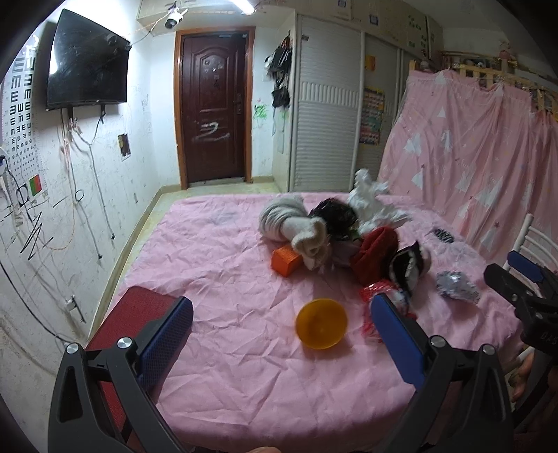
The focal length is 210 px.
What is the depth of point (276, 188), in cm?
252.0
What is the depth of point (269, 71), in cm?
192.2
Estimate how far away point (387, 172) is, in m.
1.641
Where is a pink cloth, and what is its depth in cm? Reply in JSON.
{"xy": [438, 137], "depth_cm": 111.4}
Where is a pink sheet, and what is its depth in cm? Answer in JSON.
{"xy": [243, 386], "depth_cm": 13.0}
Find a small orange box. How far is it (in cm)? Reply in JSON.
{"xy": [285, 260], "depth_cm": 22.7}
